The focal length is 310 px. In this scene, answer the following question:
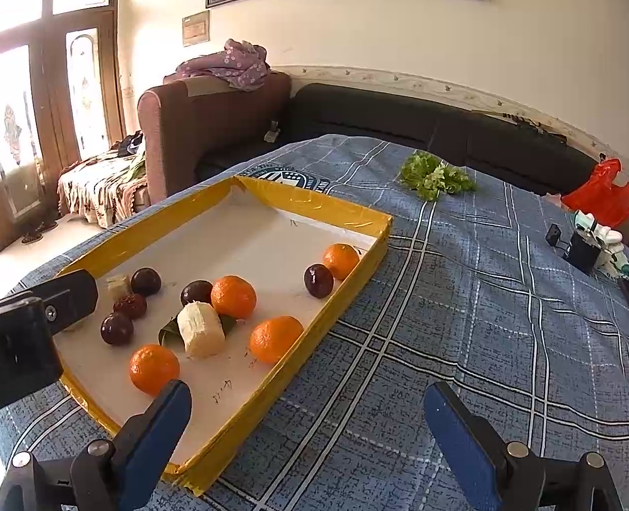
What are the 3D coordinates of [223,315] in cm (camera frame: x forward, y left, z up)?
(22.6, 6.9, -4.5)

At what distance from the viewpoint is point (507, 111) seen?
129.5cm

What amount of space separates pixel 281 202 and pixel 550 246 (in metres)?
0.43

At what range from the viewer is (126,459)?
5.4 centimetres

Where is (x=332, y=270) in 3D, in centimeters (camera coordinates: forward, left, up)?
(27.6, -1.6, -1.3)

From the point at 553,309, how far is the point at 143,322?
1.393 ft

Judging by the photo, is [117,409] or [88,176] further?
[88,176]

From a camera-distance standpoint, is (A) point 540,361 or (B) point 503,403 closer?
(B) point 503,403

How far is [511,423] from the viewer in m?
0.17

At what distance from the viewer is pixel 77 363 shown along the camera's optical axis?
0.18m

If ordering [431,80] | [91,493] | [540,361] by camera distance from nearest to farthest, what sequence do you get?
1. [91,493]
2. [540,361]
3. [431,80]

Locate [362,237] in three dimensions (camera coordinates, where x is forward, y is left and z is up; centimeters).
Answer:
(34.0, -5.3, 2.0)

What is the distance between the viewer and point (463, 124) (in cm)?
130.3

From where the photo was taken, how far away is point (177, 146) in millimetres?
1269

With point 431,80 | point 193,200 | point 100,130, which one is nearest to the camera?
point 193,200

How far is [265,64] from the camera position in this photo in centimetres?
137.3

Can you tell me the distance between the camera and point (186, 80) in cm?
118.8

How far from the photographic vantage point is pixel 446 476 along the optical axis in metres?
0.14

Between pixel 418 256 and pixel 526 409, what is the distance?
20.1cm

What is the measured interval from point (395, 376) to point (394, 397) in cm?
2.0

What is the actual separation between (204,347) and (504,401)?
0.23 m

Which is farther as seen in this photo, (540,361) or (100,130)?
(100,130)

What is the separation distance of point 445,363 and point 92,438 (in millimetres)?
264
